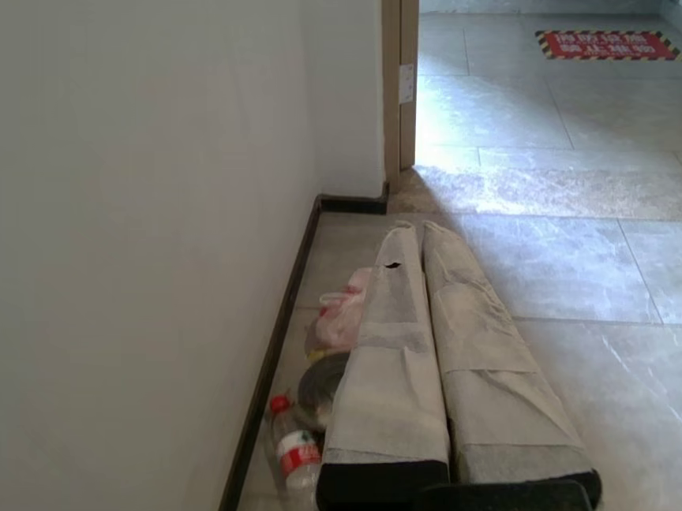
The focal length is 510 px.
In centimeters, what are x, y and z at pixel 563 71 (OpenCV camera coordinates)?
(92.4, -76.6, 209.6)

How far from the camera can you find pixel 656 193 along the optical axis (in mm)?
1358

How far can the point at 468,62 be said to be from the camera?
2204 mm

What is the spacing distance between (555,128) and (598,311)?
0.858 meters

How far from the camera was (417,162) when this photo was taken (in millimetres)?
1559

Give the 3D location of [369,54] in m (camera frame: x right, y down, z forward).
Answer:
(0.063, -0.440, 1.136)

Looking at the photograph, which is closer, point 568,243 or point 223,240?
point 223,240

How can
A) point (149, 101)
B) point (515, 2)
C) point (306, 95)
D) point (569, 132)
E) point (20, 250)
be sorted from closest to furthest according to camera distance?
point (20, 250)
point (149, 101)
point (306, 95)
point (569, 132)
point (515, 2)

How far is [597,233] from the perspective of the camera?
124.1 centimetres

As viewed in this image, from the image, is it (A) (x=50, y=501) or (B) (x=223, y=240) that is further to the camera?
(B) (x=223, y=240)

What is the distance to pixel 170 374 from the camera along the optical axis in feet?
1.946

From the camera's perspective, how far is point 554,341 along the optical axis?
0.987 meters

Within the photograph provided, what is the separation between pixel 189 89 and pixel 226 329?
0.335 meters

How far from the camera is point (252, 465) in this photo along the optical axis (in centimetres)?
84.2

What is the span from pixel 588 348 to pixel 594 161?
2.497 ft

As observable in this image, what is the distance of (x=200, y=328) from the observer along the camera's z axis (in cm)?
67.3

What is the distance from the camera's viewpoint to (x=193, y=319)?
2.135ft

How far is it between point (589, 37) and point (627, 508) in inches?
90.50

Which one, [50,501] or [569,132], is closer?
[50,501]

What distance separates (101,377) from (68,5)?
11.94 inches

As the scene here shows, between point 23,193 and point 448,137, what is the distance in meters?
1.468

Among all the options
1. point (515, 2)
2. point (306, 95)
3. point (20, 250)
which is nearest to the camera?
point (20, 250)

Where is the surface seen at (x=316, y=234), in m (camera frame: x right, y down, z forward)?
(-0.058, -0.052, 1.317)
